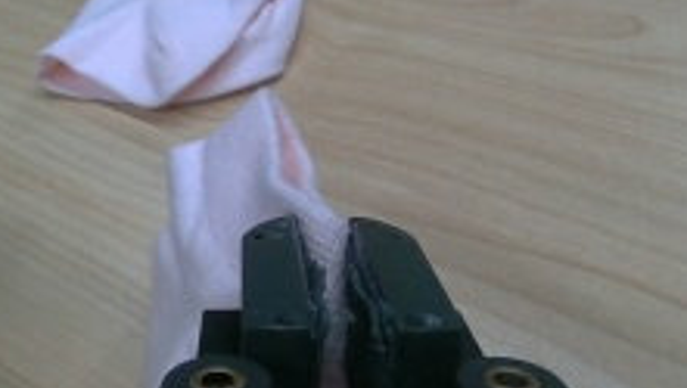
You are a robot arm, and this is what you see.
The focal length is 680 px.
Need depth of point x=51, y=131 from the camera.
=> 9.7 in.
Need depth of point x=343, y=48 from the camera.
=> 9.8 in.
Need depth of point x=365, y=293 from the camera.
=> 3.4 in.
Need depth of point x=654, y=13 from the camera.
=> 9.4 in.
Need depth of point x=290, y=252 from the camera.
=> 3.5 in.
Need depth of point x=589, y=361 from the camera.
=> 6.6 in.
